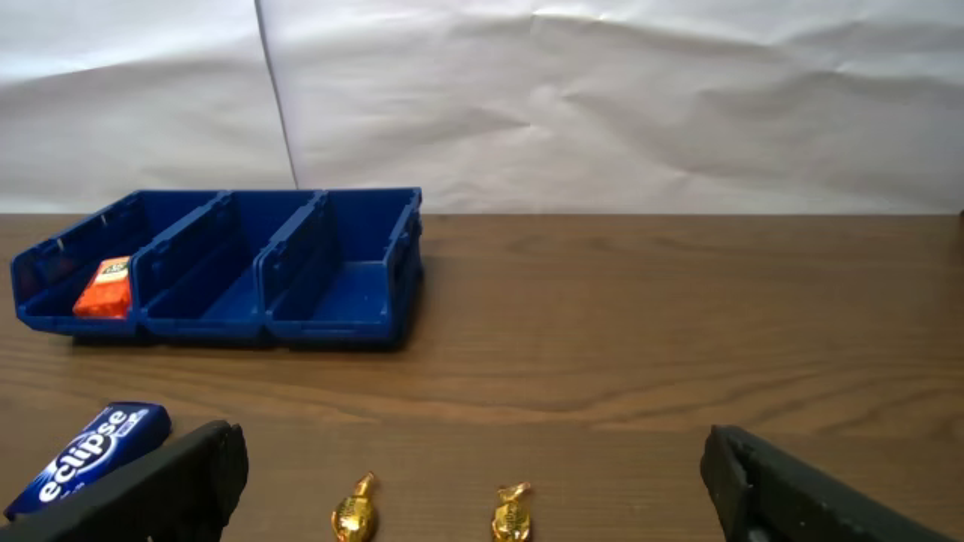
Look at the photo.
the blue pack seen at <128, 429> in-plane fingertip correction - Left 21.5 centimetres; down 14.9 centimetres
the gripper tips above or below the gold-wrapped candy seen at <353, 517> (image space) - Above
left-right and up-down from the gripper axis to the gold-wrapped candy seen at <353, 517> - Left 6.9 centimetres; down 16.1 centimetres
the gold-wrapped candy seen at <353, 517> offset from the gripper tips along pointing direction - 9.3 centimetres
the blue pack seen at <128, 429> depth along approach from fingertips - 13.9 centimetres
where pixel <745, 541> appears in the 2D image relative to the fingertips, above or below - Below
